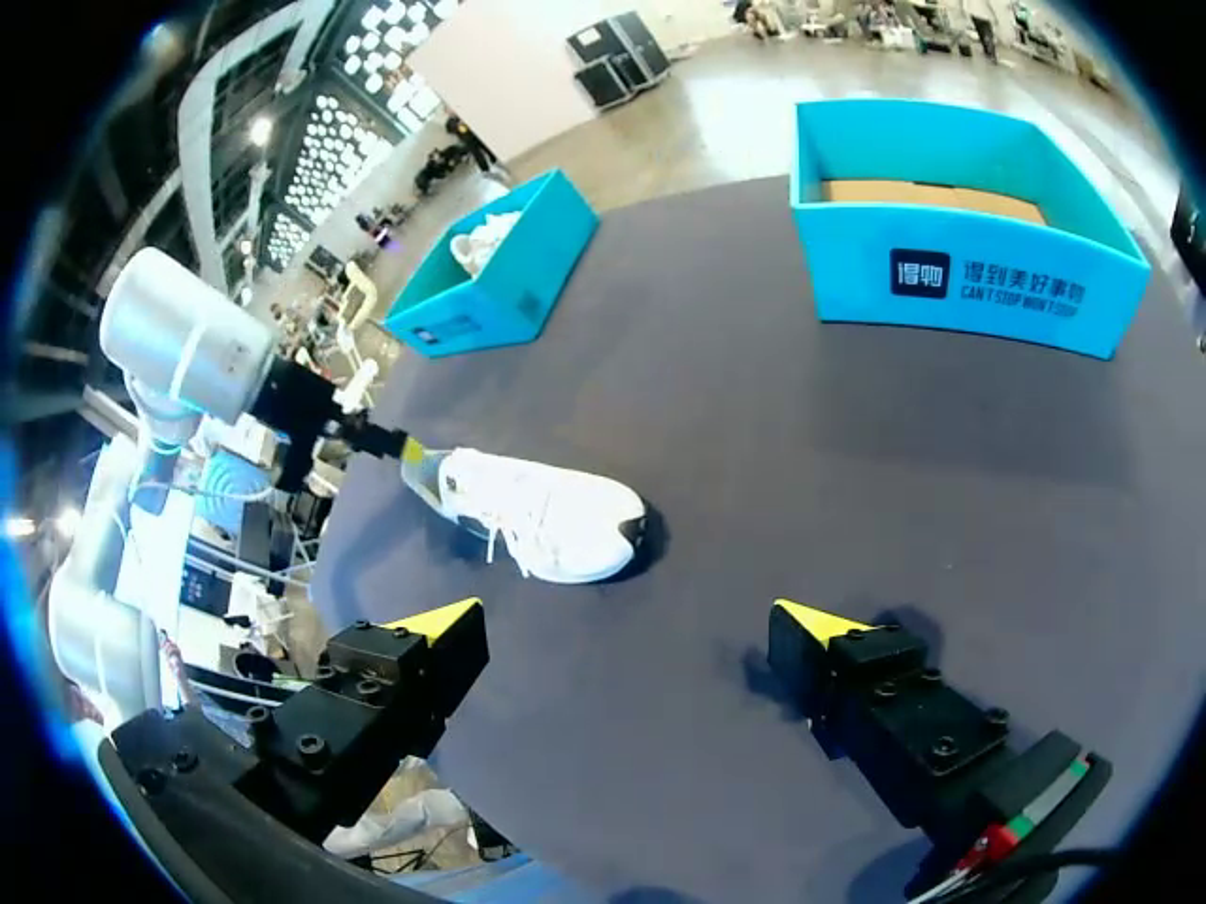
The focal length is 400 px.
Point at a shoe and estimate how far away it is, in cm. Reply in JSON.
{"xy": [571, 526], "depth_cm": 31.9}
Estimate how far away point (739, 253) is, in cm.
44.7
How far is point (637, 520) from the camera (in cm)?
31.4
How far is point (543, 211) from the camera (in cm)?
54.0
